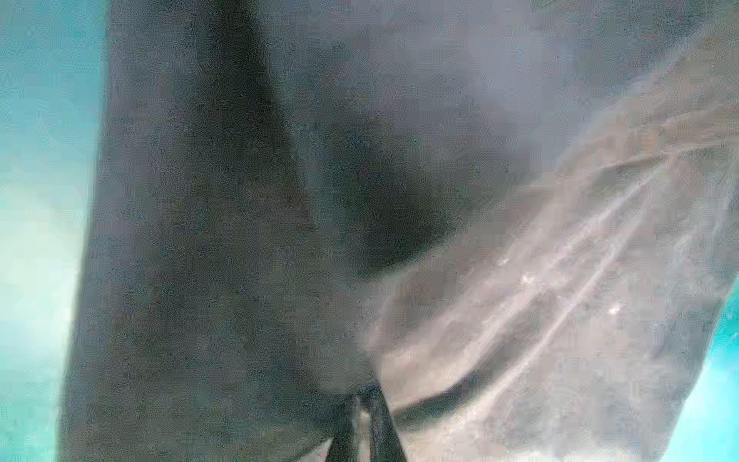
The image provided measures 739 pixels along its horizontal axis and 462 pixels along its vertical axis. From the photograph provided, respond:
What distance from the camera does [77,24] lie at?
0.166 feet

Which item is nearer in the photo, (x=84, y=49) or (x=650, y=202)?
(x=84, y=49)

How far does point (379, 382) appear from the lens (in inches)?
3.81

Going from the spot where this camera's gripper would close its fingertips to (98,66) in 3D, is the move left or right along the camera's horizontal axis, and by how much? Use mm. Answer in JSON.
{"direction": "left", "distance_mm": 56}

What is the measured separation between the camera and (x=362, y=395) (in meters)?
0.094

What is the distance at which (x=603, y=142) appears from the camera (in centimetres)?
8.7

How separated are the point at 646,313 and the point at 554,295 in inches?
2.35

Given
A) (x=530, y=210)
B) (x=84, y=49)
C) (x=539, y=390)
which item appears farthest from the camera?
(x=539, y=390)

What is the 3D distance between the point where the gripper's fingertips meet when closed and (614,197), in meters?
0.113

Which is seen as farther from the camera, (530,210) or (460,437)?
(460,437)

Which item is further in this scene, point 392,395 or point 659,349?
point 659,349

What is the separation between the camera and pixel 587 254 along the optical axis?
0.100 meters

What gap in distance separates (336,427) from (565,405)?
111 mm

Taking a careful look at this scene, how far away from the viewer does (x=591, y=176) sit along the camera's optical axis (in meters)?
0.092

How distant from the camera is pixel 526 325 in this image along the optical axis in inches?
4.12

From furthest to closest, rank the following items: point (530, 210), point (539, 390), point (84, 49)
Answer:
point (539, 390), point (530, 210), point (84, 49)

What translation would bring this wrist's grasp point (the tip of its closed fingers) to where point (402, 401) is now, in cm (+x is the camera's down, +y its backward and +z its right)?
(1.0, -0.9, 1.5)

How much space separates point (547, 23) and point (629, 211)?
0.246 ft

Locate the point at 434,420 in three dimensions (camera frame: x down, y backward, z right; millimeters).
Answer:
(74, -111, 29)

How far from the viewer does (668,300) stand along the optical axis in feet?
0.398

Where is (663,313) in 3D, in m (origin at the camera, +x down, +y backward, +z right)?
(0.034, -0.123, 0.142)

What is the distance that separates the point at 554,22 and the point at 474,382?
0.120 meters

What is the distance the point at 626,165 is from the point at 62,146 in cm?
16.5

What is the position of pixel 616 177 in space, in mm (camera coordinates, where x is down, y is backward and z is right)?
(-21, -94, 91)

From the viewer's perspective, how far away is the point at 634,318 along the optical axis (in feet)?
0.392

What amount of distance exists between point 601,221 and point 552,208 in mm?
26

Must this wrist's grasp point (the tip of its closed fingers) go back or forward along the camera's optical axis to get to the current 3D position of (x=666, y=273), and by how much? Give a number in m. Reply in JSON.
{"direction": "forward", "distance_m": 0.022}
